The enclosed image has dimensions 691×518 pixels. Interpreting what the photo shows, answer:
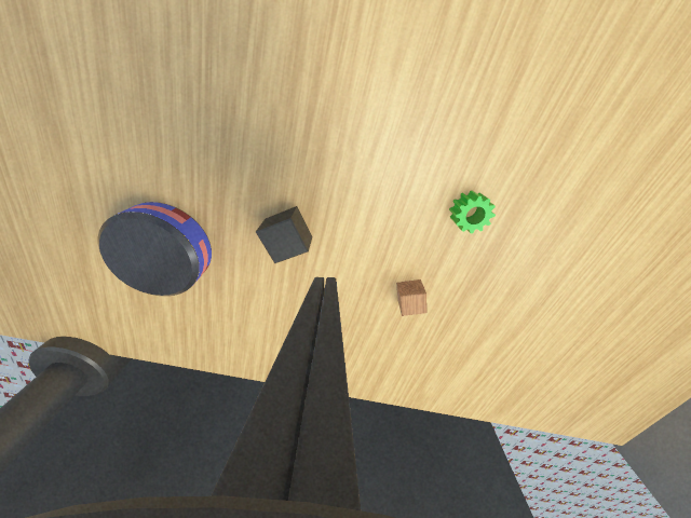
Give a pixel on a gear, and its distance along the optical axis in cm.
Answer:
(477, 216), 24.5 cm

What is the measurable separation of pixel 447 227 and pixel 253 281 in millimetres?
205

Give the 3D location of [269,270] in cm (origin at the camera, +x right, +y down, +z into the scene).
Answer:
(-7.9, 1.2, 28.4)

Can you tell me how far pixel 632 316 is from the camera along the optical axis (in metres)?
0.310

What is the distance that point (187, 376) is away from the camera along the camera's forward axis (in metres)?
0.632

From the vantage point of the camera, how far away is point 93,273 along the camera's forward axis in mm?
289

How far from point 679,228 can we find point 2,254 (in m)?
0.664

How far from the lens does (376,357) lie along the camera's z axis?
1.137 feet

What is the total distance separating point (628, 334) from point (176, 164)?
0.515 meters

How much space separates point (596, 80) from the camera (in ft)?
0.660

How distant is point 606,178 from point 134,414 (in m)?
0.802

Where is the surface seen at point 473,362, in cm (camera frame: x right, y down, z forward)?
(16.3, 13.1, 34.9)

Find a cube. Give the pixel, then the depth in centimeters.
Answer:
(285, 234), 22.8 centimeters

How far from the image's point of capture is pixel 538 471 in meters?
1.942

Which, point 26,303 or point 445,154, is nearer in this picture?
point 445,154

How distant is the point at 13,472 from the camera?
43.0 cm

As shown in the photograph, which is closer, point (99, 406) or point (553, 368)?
point (553, 368)

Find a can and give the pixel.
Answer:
(154, 248)

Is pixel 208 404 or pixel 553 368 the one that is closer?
pixel 553 368

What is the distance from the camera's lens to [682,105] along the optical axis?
8.20 inches
